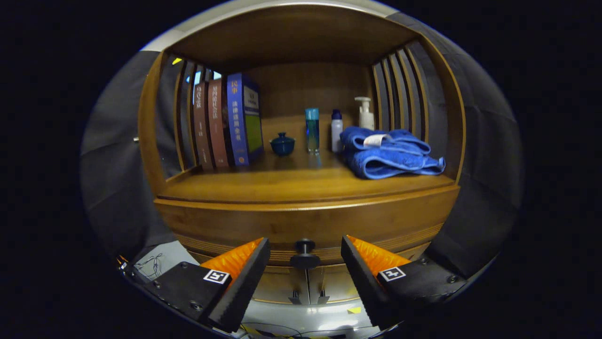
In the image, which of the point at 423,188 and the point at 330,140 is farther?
the point at 330,140

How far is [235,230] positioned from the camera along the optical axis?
0.582 feet

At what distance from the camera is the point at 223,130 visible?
316mm

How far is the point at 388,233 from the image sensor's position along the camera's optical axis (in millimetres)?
184

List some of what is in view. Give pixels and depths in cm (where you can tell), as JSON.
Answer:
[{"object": "small dark round drawer knob", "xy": [304, 254]}, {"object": "tall teal bottle", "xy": [312, 129], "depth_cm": 39.1}, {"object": "small dark blue lidded pot", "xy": [282, 144], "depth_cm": 38.0}, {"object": "white pump bottle", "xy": [365, 113], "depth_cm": 37.3}, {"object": "dark cap", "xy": [336, 115], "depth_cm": 37.8}]

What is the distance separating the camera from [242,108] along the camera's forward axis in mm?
305

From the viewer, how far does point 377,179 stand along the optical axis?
8.39 inches

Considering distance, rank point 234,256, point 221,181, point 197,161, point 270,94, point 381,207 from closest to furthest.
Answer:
point 234,256 → point 381,207 → point 221,181 → point 197,161 → point 270,94

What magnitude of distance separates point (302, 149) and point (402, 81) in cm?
38.8

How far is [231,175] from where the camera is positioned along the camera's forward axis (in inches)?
10.77

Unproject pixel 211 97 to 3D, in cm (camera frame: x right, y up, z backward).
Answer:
(-22.4, 21.5, -27.3)

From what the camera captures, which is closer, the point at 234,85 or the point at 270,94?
the point at 234,85

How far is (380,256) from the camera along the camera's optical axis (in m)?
0.089

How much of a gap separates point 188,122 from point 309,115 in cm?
30.8

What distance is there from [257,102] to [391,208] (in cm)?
47.7

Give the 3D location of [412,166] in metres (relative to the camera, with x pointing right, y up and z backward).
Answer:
(0.170, 0.017, -0.200)

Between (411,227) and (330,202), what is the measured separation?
14.9 centimetres

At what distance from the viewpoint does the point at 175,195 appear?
188 millimetres
